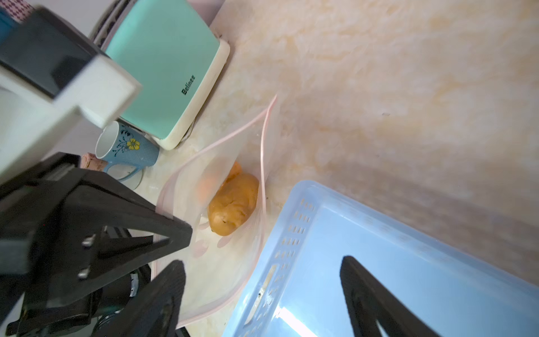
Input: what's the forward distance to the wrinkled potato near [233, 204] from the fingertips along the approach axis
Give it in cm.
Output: 13.5 centimetres
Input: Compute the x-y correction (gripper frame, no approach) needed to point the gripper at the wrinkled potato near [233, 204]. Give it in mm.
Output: left: 40 millimetres, down: 68 millimetres
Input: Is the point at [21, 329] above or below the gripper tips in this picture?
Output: below
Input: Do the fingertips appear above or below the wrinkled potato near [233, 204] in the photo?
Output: below
